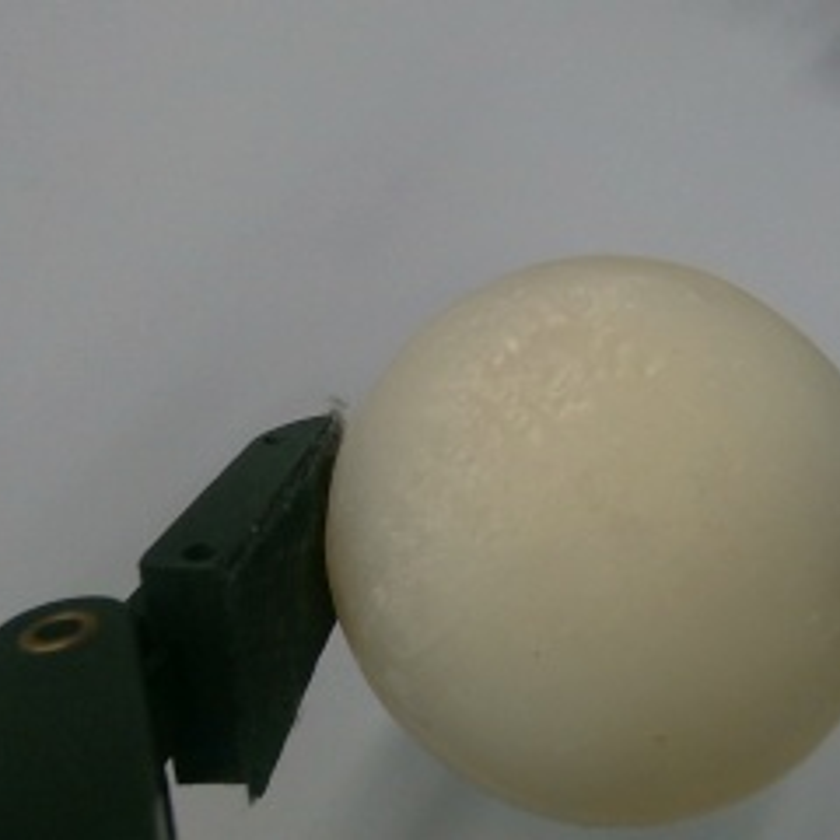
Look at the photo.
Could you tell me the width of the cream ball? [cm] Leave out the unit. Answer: 6.1
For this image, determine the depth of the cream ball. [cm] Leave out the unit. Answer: 7.4
